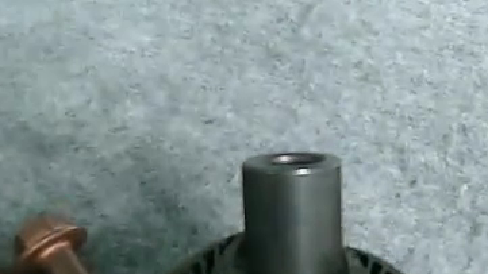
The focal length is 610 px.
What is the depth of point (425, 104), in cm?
25.5
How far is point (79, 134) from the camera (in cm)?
20.3
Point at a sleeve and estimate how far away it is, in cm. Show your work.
Position in the image: (291, 250)
Opposite edges: (241, 255), (345, 255)
Size in pixels = 345 − 241 = 104 px
Actual size ≈ 2.0 cm
Distance = focal length × actual size ÷ size in pixels = 610 × 2.0 ÷ 104 = 11.7 cm
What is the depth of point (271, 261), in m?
0.112
